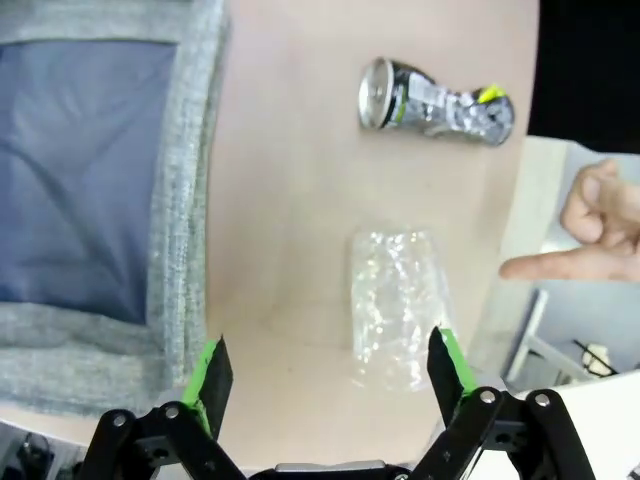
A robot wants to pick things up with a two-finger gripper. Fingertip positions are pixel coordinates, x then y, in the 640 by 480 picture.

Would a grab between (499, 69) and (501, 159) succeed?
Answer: No

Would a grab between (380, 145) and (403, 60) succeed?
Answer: Yes

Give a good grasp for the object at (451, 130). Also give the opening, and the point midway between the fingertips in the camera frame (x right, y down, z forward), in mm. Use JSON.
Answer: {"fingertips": [[431, 149], [437, 78]], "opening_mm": 57, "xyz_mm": [88, -104, 255]}

